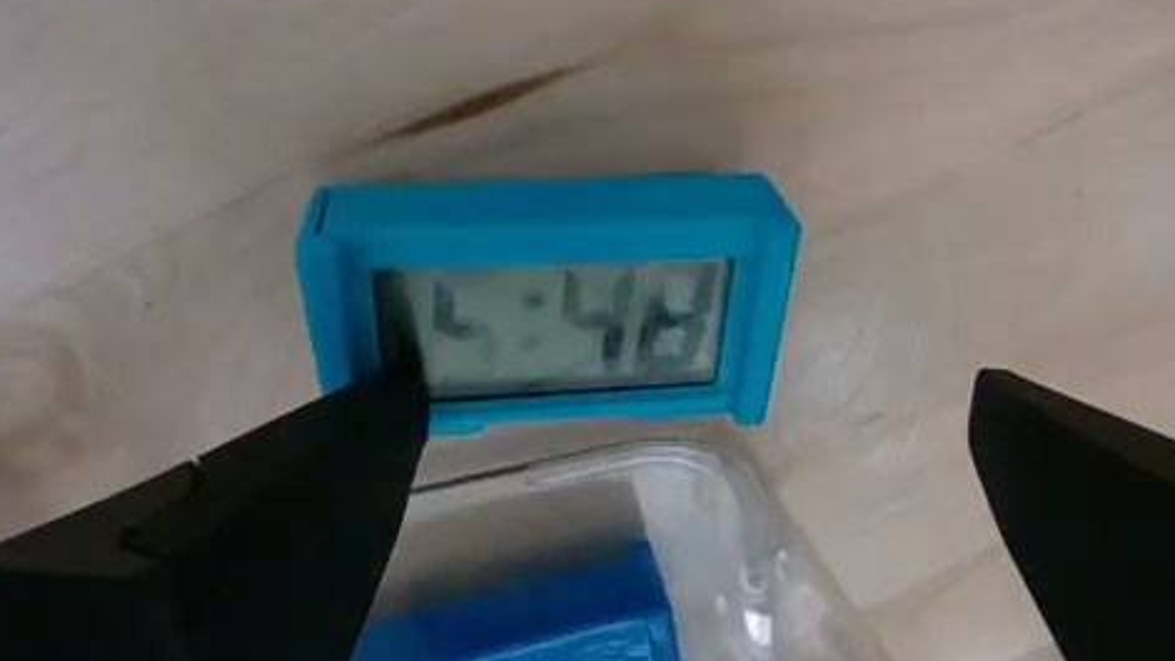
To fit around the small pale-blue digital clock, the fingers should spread 3.4 cm.
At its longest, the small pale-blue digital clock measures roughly 6.2 cm.
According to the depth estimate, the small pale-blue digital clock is 10.7 cm from the camera.
